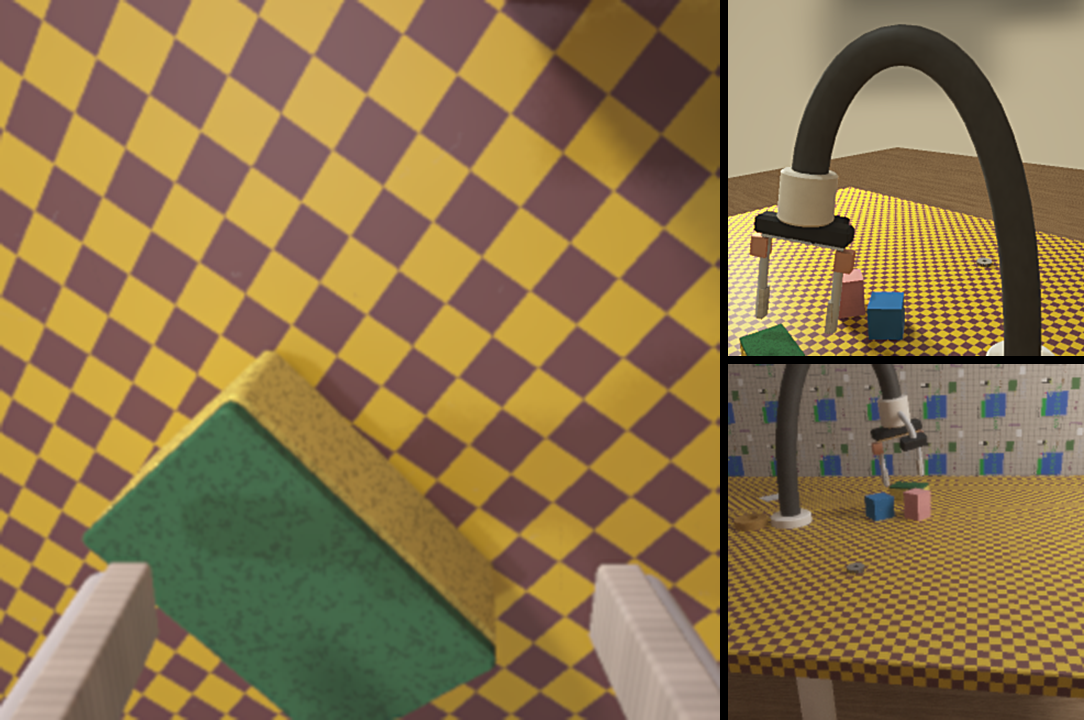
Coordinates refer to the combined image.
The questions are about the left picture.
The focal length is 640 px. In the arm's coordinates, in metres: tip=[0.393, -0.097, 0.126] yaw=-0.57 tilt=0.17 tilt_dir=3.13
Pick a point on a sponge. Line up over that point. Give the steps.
Sponge: pixel (304, 560)
Spot straight below the gripper: (403, 450)
Offset right in the picture ≈ -0.020 m
Offset up in the picture ≈ -0.009 m
Picture right, in the arm's axes = (cos(yaw), sin(yaw)) = (cos(-0.57), sin(-0.57)) = (0.842, -0.540)
Picture up, in the arm's axes = (-sin(yaw), cos(yaw)) = (0.540, 0.842)
Move = offset right * picture right + offset up * picture up = -0.020 * (0.842, -0.540) + (-0.009) * (0.540, 0.842) = (-0.022, 0.003) m
New position = tip + move = (0.393, -0.097) + (-0.022, 0.003) = (0.371, -0.094) m
Distance to move = sqrt((-0.022)^2 + 0.003^2) = 0.022 m
Lined up before the move (within 0.02 m)? 0.022 >= 0.02, so no
